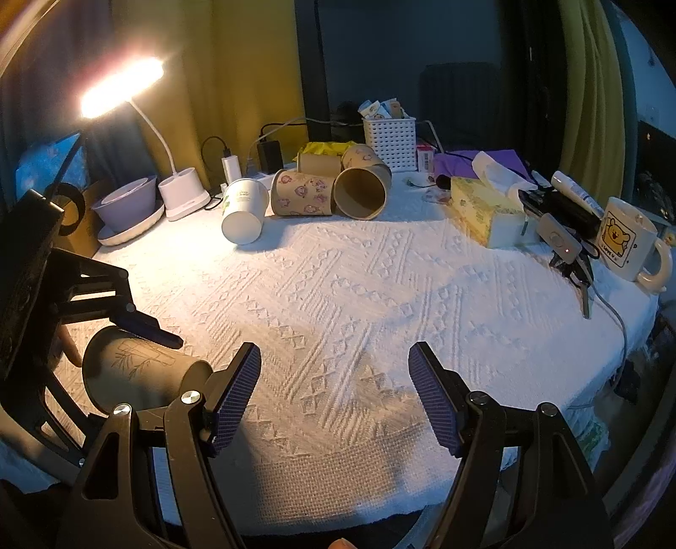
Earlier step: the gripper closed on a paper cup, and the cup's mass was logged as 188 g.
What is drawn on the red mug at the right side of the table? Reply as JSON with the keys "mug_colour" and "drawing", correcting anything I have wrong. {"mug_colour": "white, not red", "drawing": "a yellow cartoon bear"}
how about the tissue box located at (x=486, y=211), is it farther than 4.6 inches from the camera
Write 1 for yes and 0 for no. 1
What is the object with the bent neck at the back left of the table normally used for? Lighting up a desk
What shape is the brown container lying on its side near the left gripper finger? Cylindrical
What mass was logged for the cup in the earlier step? 188 g
